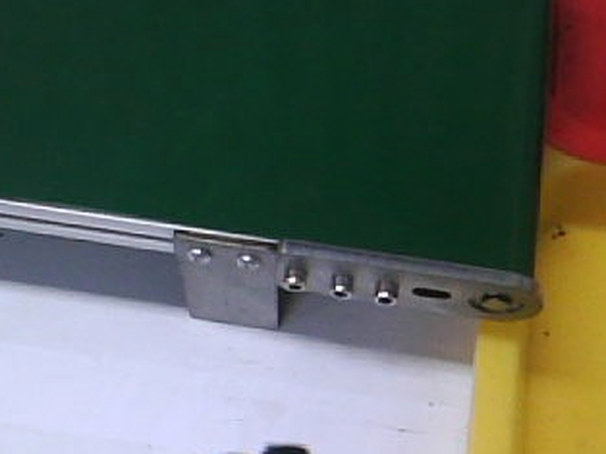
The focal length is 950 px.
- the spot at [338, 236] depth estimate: 0.287 m.
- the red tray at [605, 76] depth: 0.395 m.
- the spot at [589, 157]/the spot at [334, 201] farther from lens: The spot at [589, 157].
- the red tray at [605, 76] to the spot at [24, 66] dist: 0.229 m.
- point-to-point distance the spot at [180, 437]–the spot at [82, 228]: 0.086 m.
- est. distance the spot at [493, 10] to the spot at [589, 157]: 0.063 m.
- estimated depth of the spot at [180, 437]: 0.330 m.
